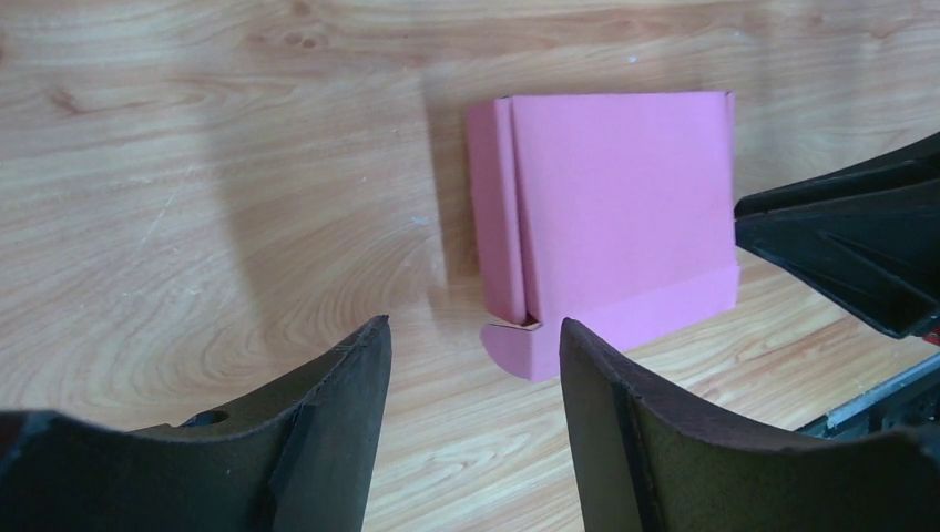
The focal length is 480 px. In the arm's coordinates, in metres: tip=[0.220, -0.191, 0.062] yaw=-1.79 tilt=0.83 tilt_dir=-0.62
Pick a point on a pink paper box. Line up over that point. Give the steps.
Pink paper box: pixel (602, 169)
Where the gripper would land: (421, 293)
Offset right in the picture ≈ 0.062 m
Offset up in the picture ≈ 0.052 m
Picture right, in the arm's axes = (cos(yaw), sin(yaw)) = (cos(-1.79), sin(-1.79)) = (-0.217, -0.976)
Picture up, in the arm's axes = (-sin(yaw), cos(yaw)) = (0.976, -0.217)
Move = offset right × picture right + offset up × picture up = 0.062 × (-0.217, -0.976) + 0.052 × (0.976, -0.217) = (0.037, -0.072) m
New position = tip + move = (0.220, -0.191) + (0.037, -0.072) = (0.257, -0.263) m
Length of the move = √(0.037² + (-0.072)²) = 0.081 m
Lined up before the move (within 0.02 m)? 0.081 ≥ 0.02, so no
